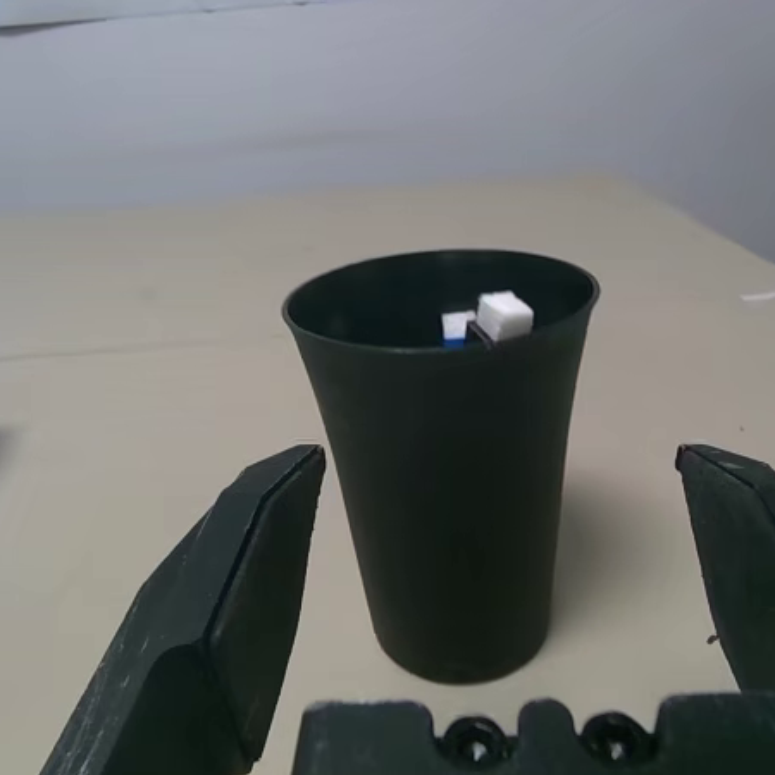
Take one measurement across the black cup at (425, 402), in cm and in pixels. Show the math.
Physical size ≈ 13.1 cm
Edge pixels: (388, 654), (448, 252)
Apparent size = sqrt((448 - 388)^2 + (654 - 252)^2) = 406 px
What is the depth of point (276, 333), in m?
0.495
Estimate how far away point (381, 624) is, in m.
0.217
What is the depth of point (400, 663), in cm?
21.8
